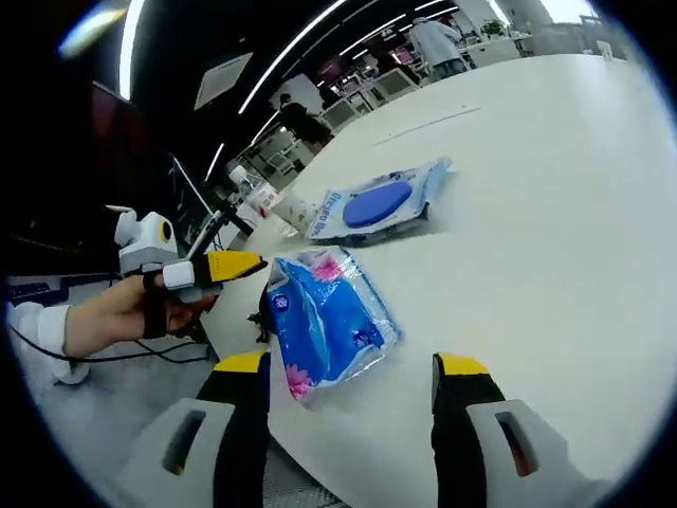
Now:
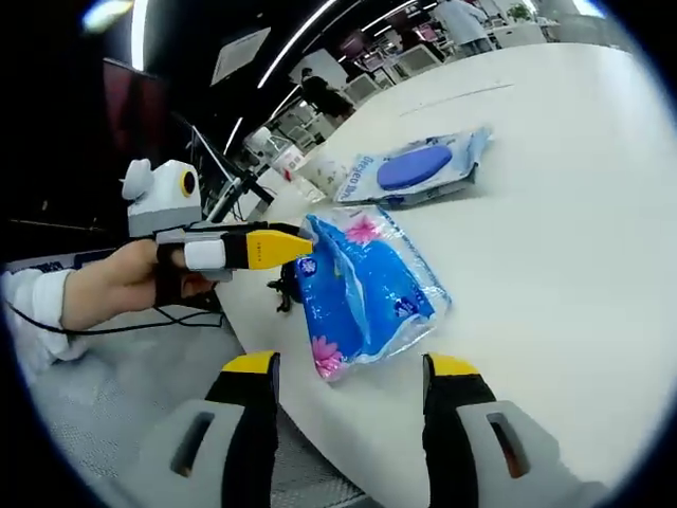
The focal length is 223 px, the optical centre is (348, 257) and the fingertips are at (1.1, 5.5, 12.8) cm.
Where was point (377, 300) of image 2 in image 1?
[337, 332]
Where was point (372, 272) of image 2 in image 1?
[333, 307]
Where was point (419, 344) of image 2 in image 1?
[371, 370]
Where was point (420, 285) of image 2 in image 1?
[373, 319]
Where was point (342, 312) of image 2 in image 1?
[308, 343]
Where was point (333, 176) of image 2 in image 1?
[304, 213]
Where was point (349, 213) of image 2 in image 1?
[314, 254]
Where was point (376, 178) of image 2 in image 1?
[342, 215]
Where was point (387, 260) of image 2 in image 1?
[347, 297]
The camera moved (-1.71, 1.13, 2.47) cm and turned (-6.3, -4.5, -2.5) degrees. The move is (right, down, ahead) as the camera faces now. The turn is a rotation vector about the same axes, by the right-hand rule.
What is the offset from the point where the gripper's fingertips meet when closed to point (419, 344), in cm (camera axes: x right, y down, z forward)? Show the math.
In image 1: (371, 370)
Lens distortion: too large to triangulate
Estimated depth ≈ 13.0 cm
Right of the camera ≈ 4.5 cm
Down from the camera ≈ 5.5 cm
From the fingertips = (right, down, depth) − fingertips = (4.5, 5.5, 13.0) − (1.1, 5.5, 12.8) = (3.4, 0.0, 0.2) cm
Between the fingers? maybe
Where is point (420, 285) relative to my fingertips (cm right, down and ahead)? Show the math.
In image 1: (373, 319)
Lens distortion: too large to triangulate
Estimated depth ≈ 13.9 cm
Right of the camera = (x − centre x) × depth / focal length = (420 − 348) × 13.9 / 223 = 4.5 cm
Down from the camera = (y − centre y) × depth / focal length = (285 − 257) × 13.9 / 223 = 1.7 cm
From the fingertips = (right, down, depth) − fingertips = (4.5, 1.7, 13.9) − (1.1, 5.5, 12.8) = (3.4, -3.8, 1.1) cm
Between the fingers? no
